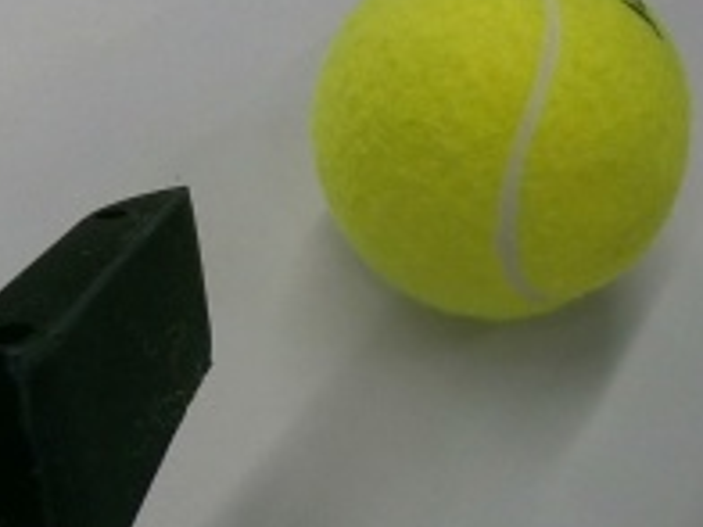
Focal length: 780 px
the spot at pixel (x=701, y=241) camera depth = 17.1 cm
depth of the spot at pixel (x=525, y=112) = 11.0 cm
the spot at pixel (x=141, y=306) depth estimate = 8.9 cm
